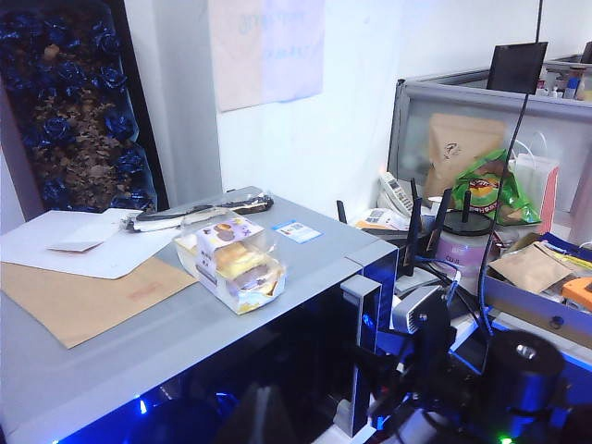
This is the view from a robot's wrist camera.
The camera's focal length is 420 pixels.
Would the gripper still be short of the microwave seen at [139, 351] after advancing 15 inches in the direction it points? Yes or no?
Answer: No
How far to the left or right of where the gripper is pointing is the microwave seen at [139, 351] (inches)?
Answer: 5.4 inches left
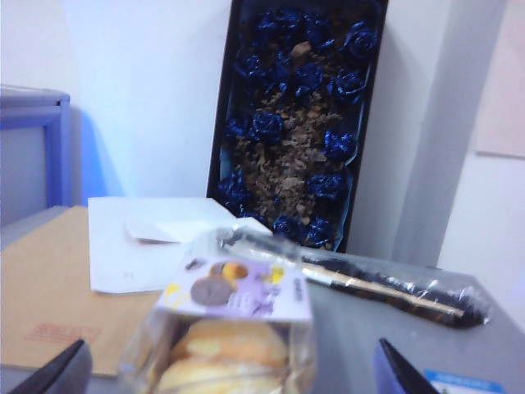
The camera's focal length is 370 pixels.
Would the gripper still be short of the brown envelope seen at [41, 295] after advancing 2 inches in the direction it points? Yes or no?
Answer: Yes
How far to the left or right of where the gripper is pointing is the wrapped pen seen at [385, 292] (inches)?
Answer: 3.8 inches right
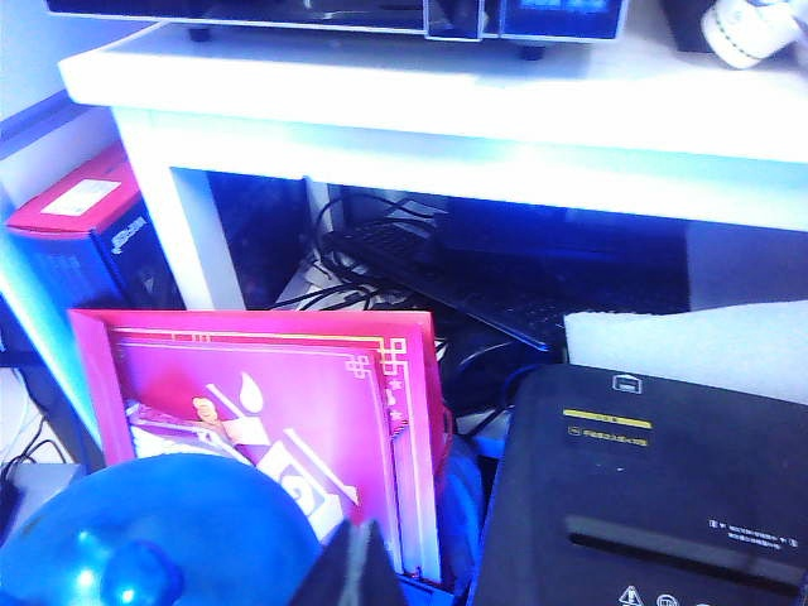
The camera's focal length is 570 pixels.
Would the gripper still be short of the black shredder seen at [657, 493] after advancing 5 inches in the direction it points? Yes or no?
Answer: Yes
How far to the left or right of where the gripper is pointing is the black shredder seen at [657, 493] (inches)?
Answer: 7.0 inches right
